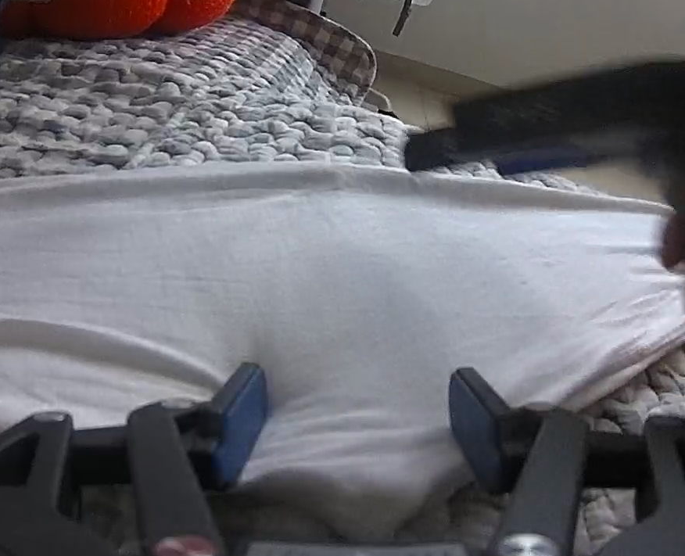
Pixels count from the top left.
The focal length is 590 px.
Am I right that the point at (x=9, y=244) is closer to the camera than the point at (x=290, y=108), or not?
yes
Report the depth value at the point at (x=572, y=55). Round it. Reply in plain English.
In camera coordinates, the point at (x=572, y=55) has a depth of 210 cm.
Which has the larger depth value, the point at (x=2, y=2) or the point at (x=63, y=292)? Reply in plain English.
Of the point at (x=2, y=2) and the point at (x=63, y=292), the more distant from the viewpoint is the point at (x=2, y=2).
